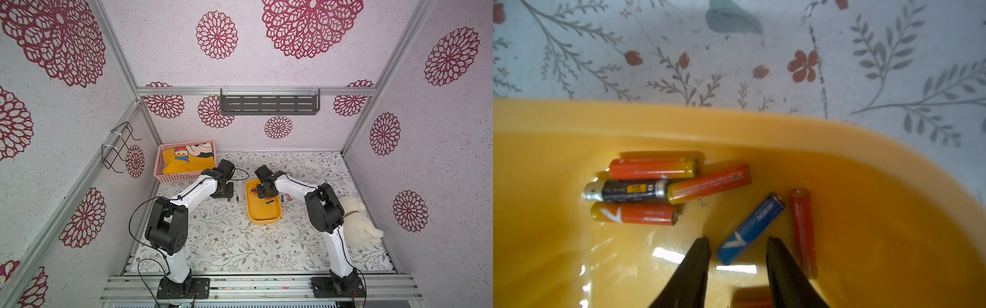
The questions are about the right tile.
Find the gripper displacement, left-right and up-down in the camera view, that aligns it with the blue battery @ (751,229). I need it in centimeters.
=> Right by 0.7 cm, up by 1.1 cm.
